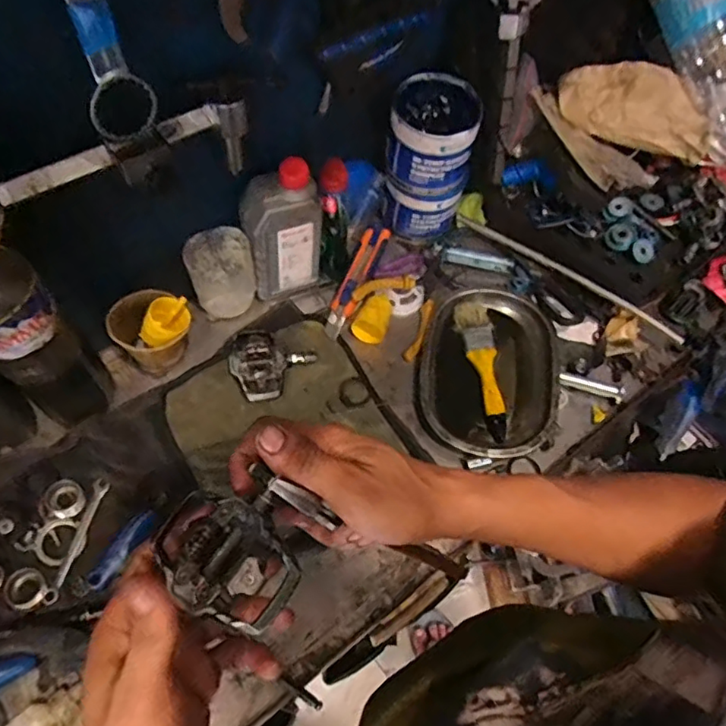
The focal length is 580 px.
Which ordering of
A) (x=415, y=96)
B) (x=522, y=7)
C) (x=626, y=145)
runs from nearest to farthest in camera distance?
(x=522, y=7) < (x=415, y=96) < (x=626, y=145)

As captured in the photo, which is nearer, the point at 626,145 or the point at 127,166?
the point at 127,166

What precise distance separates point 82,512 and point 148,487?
6.6 cm

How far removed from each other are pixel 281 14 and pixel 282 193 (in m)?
0.16

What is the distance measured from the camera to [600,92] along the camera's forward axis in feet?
2.45

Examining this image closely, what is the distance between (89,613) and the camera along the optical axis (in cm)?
56.2

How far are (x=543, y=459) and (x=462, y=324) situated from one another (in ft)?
0.61

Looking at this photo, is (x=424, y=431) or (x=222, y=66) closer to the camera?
(x=222, y=66)

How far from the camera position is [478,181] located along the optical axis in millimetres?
762

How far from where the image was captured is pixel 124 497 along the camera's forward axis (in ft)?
1.97

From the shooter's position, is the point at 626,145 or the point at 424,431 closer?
the point at 424,431

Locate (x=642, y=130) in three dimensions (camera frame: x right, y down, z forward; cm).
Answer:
(35.8, -29.7, 73.9)

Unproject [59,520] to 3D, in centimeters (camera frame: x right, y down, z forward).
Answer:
(-30.0, 15.6, 57.1)

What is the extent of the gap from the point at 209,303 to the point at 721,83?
71.5 centimetres

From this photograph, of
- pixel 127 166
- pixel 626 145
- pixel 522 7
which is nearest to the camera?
pixel 127 166

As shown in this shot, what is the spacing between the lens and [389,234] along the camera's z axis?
740 millimetres

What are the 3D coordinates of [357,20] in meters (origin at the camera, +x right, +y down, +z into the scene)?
(-0.005, -0.315, 0.532)

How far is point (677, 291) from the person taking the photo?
679 mm

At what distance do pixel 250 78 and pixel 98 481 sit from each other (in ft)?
1.39

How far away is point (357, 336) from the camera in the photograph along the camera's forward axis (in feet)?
2.25

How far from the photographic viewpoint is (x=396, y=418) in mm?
660

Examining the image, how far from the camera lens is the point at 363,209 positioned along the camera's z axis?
0.74 metres
